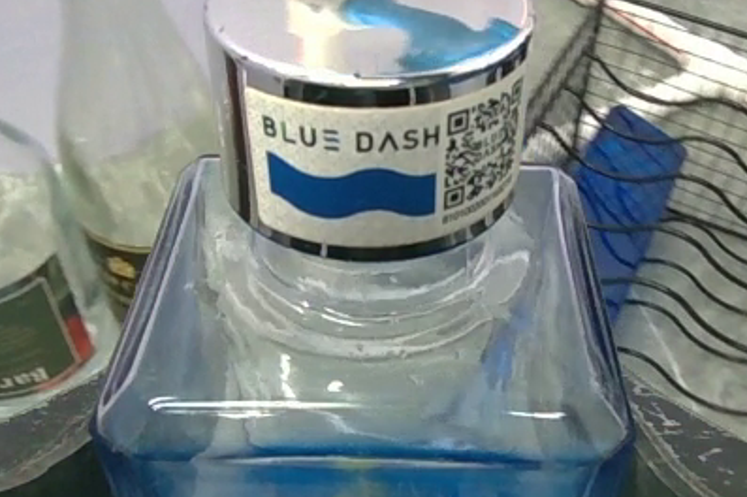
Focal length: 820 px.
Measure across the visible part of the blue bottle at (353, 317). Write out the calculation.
True size ≈ 5.5 cm
Endpoints: (130, 317), (604, 317)
Apparent size = 604 - 130 = 474 px
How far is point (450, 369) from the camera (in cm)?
8.8
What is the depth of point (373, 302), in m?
0.087
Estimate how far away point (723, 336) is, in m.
0.496
